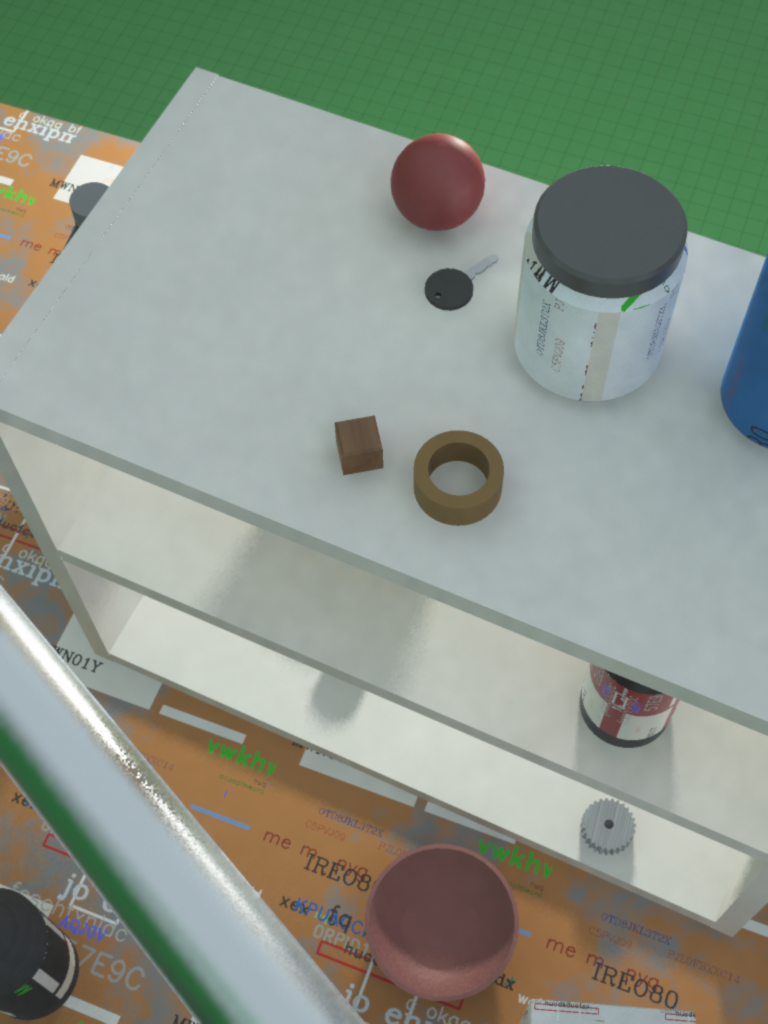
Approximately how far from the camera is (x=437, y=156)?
762 mm

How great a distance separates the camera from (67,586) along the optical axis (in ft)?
3.170

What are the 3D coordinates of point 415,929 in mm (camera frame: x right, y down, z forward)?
(23, 298, 972)

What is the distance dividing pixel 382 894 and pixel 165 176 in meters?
0.513

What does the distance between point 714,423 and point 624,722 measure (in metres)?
0.186

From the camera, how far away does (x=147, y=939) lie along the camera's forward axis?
1.875 ft

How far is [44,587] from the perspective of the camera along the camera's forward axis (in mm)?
1112

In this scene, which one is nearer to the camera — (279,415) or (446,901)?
(279,415)

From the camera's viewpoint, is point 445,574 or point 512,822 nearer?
point 445,574

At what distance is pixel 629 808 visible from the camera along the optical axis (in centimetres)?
100.0

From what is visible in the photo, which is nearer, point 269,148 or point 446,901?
point 269,148

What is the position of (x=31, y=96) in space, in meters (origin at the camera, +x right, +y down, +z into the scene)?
(-0.622, -0.733, 2.400)

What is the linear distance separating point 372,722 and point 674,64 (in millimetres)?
1756

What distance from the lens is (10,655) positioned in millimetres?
633

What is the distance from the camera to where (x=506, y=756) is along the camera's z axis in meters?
1.020

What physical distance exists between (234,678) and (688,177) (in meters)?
1.546

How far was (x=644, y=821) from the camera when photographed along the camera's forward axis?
995 millimetres
